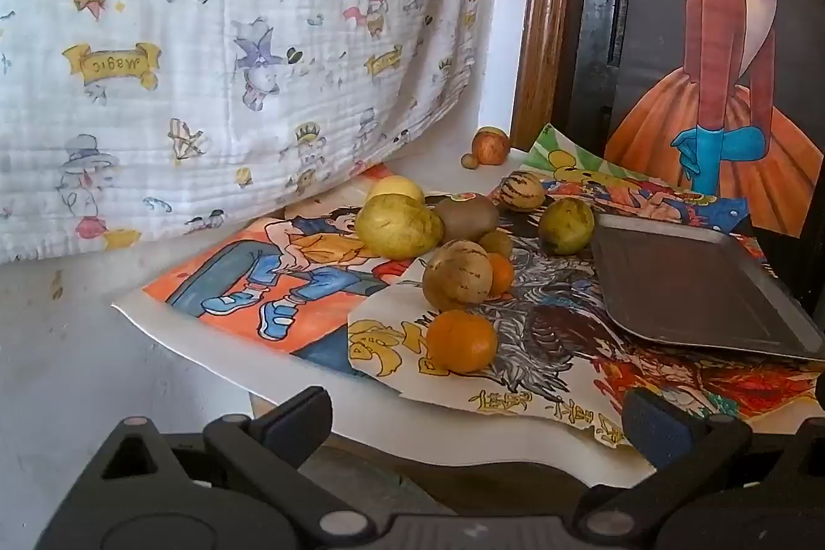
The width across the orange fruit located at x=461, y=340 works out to 38 millimetres.
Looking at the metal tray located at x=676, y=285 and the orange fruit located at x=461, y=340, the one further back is the metal tray.
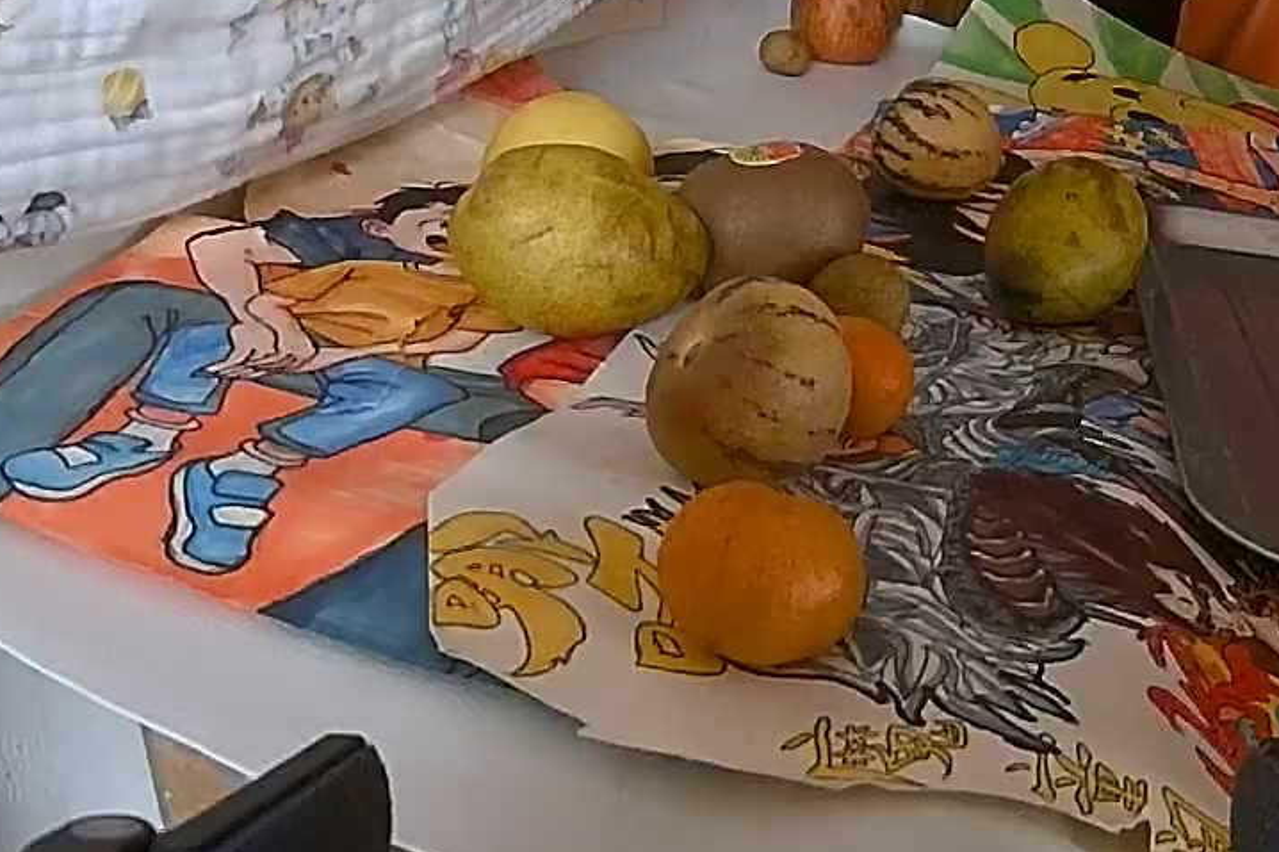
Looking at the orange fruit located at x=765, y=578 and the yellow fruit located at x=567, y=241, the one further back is the yellow fruit.
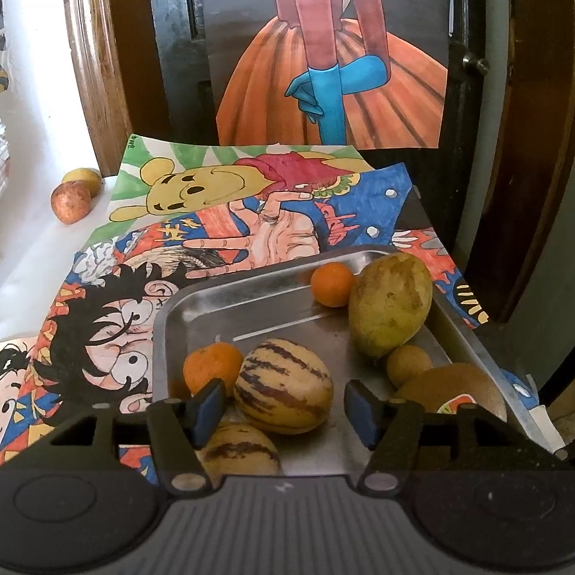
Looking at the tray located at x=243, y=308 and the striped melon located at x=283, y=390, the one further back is the tray.
